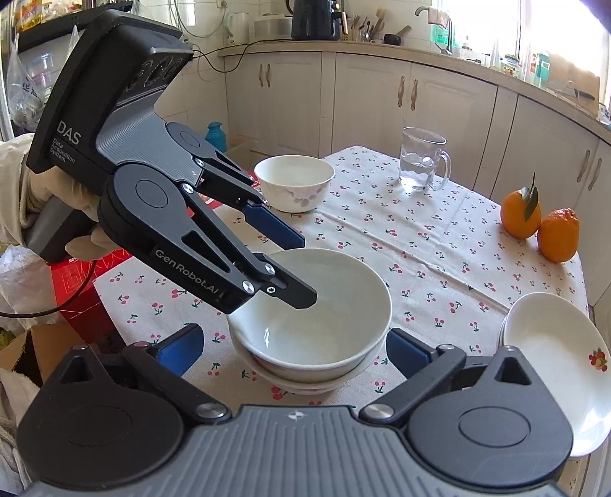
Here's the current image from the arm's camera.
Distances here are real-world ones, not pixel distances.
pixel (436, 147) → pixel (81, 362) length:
0.49 m
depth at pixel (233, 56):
1.38 m
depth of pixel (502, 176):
0.88 m
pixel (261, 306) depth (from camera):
0.19 m
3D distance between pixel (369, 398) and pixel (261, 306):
0.11 m
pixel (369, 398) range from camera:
0.20 m
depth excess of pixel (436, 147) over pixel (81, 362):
0.32 m
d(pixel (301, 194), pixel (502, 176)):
1.02 m
